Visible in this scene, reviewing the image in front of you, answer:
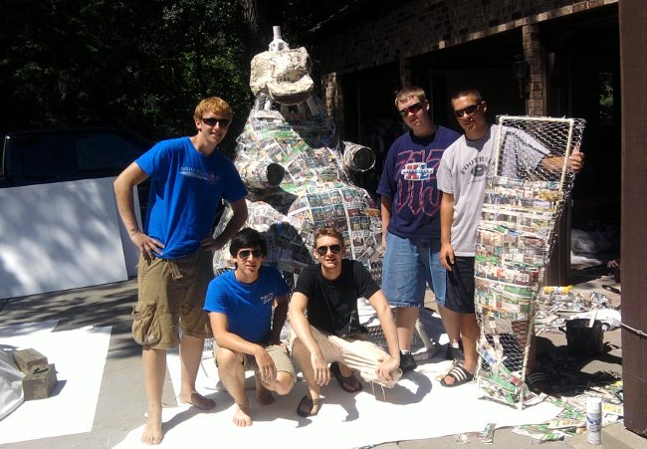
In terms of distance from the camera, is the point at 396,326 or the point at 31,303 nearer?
the point at 396,326

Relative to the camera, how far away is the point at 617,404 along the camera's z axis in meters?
3.55

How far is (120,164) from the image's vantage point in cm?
799

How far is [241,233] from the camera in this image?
146 inches

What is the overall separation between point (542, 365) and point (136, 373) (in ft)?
8.52

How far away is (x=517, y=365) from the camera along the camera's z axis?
368cm

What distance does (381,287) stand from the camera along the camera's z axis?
174 inches

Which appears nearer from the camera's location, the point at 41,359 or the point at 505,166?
the point at 505,166

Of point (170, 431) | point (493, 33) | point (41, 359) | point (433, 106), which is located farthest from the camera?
point (433, 106)

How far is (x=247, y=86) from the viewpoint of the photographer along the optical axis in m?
14.5

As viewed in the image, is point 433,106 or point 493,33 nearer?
point 493,33

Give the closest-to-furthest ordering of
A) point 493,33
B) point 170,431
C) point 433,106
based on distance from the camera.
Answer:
point 170,431 → point 493,33 → point 433,106

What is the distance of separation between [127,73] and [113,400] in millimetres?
9671

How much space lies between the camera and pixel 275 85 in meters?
4.58

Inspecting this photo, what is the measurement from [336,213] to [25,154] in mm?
4716

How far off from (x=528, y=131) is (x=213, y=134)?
5.47 feet

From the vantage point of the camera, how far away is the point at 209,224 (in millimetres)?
3807

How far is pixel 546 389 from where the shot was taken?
3.83 m

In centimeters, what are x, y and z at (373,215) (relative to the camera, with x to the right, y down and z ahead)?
(33, -6, 459)

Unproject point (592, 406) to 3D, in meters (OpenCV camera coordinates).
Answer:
(1.23, 0.83, 3.14)

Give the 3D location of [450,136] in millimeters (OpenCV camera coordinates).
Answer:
(749, -517, 4072)

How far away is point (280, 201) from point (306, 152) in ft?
1.33

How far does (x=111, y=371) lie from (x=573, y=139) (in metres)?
3.25
